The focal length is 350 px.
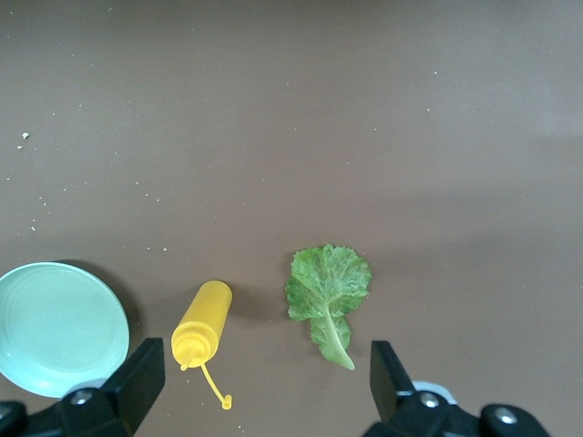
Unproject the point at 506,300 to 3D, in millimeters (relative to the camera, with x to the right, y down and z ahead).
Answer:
(304, 116, 499)

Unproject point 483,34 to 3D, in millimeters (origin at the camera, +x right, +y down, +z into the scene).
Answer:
(237, -232, 436)

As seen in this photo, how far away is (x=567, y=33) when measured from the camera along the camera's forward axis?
43.7 centimetres

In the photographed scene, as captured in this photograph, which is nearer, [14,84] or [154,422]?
[14,84]

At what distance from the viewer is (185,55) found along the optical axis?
437mm

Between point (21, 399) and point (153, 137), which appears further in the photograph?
point (21, 399)

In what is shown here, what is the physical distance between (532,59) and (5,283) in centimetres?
74.5

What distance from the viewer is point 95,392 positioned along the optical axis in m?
0.107

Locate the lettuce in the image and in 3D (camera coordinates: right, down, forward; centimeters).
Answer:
[326,289], at (4.4, 9.4, 47.6)

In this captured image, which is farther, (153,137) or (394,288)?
(394,288)

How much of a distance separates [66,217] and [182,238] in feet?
0.522

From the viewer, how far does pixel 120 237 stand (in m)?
0.477

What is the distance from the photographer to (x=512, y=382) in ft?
1.714

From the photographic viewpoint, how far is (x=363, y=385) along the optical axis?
522 millimetres

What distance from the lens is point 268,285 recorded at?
0.493m

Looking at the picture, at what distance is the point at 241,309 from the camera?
499mm

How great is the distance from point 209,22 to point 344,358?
0.465 metres

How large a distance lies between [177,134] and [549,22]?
19.19 inches
